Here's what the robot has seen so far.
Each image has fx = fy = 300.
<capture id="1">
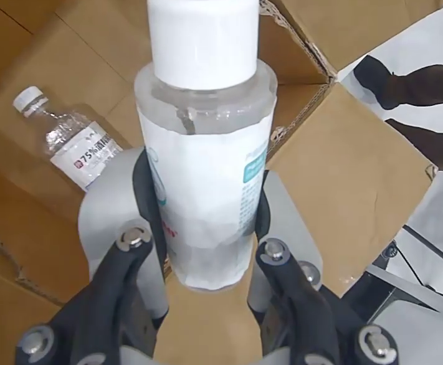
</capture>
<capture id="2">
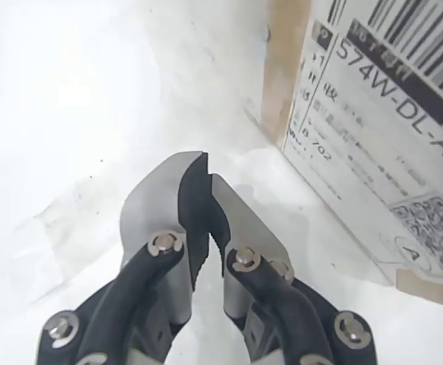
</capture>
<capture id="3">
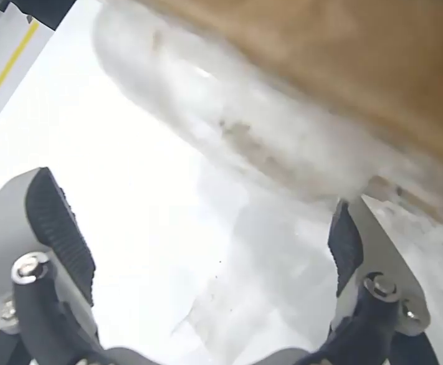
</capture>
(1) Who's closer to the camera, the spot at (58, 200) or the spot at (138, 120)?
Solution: The spot at (58, 200)
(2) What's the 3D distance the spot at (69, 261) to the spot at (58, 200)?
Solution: 22 mm
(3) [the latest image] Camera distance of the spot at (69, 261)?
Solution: 96 mm
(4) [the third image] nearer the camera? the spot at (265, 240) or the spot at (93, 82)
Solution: The spot at (265, 240)
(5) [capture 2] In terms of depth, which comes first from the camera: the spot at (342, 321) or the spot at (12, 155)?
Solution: The spot at (342, 321)
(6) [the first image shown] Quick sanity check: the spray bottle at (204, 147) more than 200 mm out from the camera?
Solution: No
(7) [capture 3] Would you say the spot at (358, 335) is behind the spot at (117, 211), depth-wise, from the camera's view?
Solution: No
